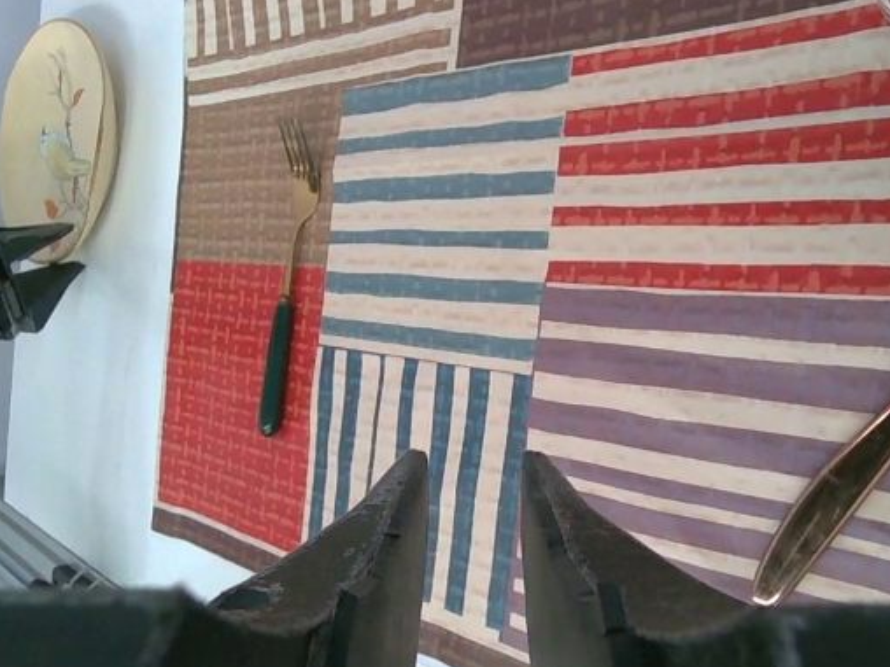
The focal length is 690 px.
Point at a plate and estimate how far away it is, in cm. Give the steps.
Location: (56, 147)
Opposite edges: (56, 20), (56, 261)
Size in the image = 261 - 20 = 241 px
Physical size ≈ 20.0 cm
Distance = focal length · physical size / size in the image = 690 · 20.0 / 241 = 57.3 cm
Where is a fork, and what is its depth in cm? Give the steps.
Location: (302, 161)
Opposite edges: (280, 425), (301, 126)
Size in the image = √((301 - 280)² + (425 - 126)²) = 300 px
Physical size ≈ 18.4 cm
Distance = focal length · physical size / size in the image = 690 · 18.4 / 300 = 42.3 cm
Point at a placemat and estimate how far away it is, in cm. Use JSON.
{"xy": [640, 226], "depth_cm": 29.1}
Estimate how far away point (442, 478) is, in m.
0.355
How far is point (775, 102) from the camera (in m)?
0.259
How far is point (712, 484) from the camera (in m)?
0.274
